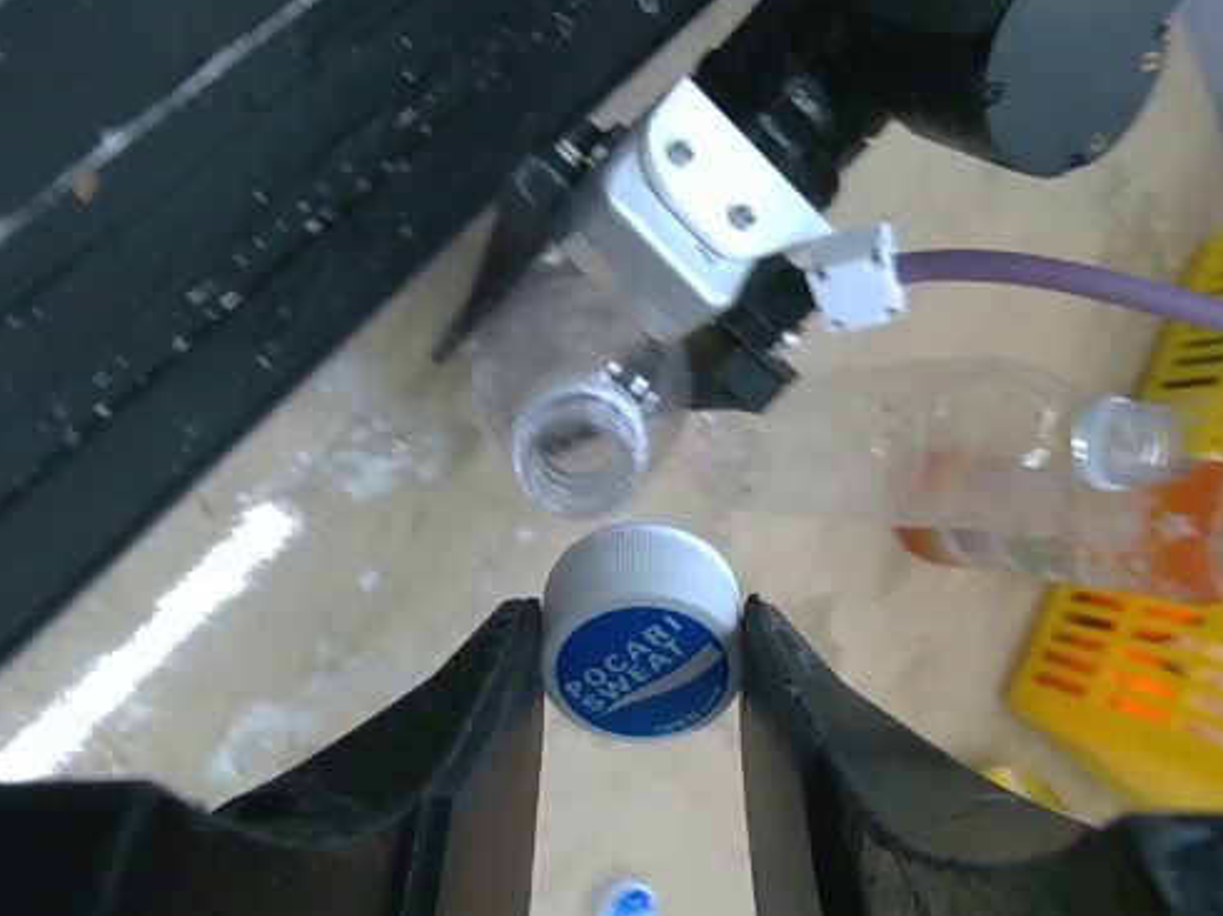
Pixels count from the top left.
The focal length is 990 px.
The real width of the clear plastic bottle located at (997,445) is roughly 2 inches.
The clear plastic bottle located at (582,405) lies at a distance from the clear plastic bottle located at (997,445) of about 7 inches.
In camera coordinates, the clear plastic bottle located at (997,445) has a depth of 13 inches.
